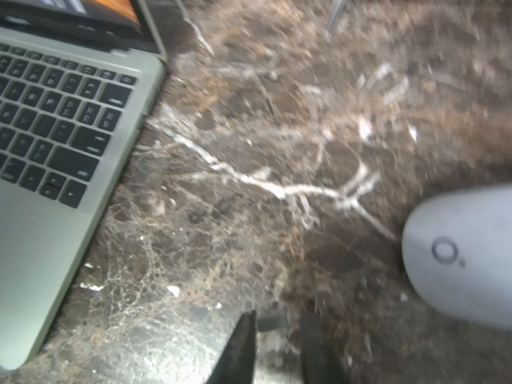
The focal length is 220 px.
Up or down, and how much, to bring the fingers in line with the mouse @ (x=490, y=260) in the wrist camera picture?
Options: up 0.021 m | down 0.021 m
=> up 0.021 m
How far sideways must you move the gripper to be aligned with the mouse @ (x=490, y=260)?
Options: right 0.096 m | left 0.096 m
=> right 0.096 m
How far forward is the mouse @ (x=490, y=260), measured from the fingertips along where the gripper points?
=> 0.013 m
